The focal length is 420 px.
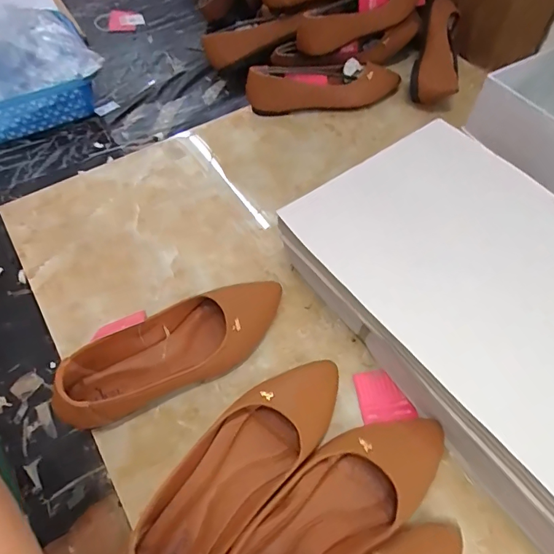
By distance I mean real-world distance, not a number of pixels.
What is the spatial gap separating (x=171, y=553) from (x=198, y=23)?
91.3cm

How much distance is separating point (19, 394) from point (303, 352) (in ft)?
1.000

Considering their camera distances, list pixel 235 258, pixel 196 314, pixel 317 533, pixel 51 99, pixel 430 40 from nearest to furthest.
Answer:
1. pixel 317 533
2. pixel 196 314
3. pixel 235 258
4. pixel 51 99
5. pixel 430 40

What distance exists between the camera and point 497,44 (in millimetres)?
692

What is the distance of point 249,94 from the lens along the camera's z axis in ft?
2.155

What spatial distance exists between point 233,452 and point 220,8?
0.864 metres

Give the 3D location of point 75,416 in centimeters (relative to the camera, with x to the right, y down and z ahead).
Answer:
(-18.0, 12.5, 38.0)

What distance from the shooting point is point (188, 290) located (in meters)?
0.504

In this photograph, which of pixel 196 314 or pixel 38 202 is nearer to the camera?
pixel 196 314

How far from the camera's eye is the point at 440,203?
1.583 ft

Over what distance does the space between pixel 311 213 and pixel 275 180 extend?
165 millimetres

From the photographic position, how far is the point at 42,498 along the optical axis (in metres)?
0.395

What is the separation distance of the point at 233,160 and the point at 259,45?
245mm

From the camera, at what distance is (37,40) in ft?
2.006

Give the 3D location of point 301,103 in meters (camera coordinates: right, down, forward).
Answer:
(0.039, -0.276, 0.675)

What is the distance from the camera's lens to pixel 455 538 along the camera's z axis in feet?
1.154

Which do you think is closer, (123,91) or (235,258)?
(235,258)

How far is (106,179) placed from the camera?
60.0 cm

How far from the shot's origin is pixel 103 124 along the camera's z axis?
2.215 ft

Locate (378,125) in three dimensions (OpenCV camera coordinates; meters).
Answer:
(0.161, -0.239, 0.670)

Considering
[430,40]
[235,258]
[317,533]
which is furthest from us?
[430,40]

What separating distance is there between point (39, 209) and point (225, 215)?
249mm

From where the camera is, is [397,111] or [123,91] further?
[123,91]
